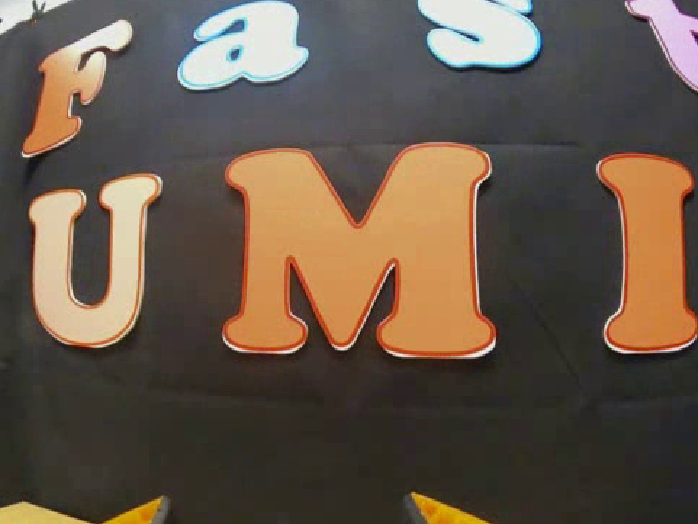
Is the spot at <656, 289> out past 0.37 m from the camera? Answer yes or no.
Yes.
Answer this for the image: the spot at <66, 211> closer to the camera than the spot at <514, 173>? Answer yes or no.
No.
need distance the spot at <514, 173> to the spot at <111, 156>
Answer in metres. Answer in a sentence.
A straight line from the spot at <514, 173> to the spot at <111, 156> would be 0.644 m long.
